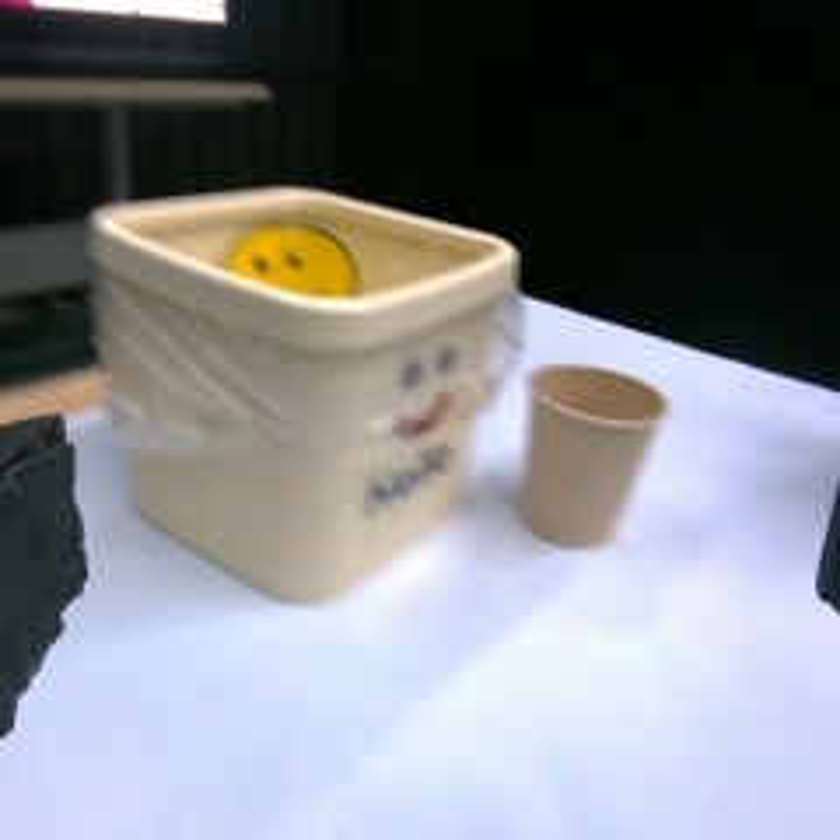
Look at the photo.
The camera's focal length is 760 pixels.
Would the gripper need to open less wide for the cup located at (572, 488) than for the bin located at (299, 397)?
yes
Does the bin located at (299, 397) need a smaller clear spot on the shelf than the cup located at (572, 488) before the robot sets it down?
no
